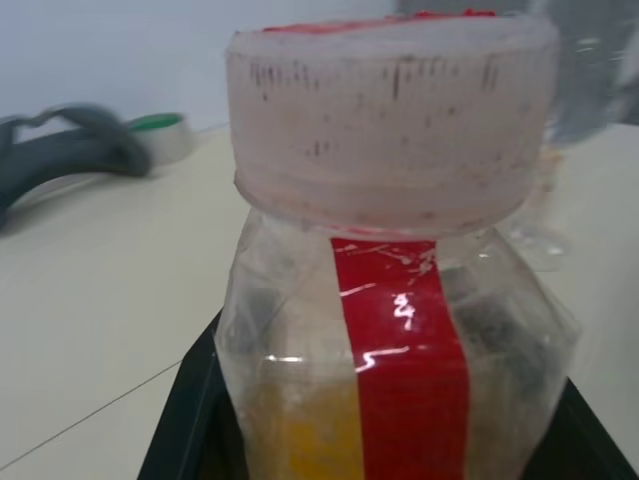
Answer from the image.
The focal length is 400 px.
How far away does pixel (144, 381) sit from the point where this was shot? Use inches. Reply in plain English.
The estimated depth of pixel (144, 381) from the camera is 8.4 inches.

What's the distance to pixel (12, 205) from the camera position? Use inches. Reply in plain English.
Pixel (12, 205) sits 14.2 inches from the camera.

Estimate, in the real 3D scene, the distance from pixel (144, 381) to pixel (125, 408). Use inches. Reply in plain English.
Measured point to point, pixel (144, 381) and pixel (125, 408) are 0.7 inches apart.

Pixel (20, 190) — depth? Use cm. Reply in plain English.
Looking through the camera, pixel (20, 190) is about 35.9 centimeters away.

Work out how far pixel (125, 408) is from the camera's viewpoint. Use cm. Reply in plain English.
The depth of pixel (125, 408) is 20.1 centimeters.

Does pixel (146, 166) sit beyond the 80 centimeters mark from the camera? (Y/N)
N.

